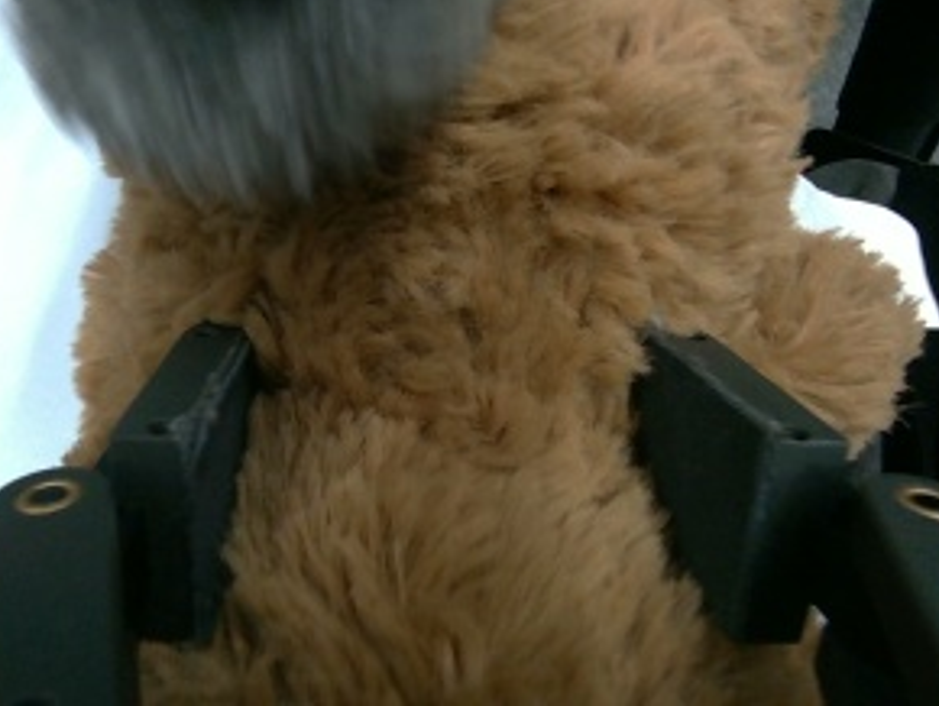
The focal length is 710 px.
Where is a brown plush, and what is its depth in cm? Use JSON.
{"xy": [454, 416], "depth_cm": 8.9}
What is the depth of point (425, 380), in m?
0.090
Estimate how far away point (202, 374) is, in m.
0.085
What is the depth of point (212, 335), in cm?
9.5
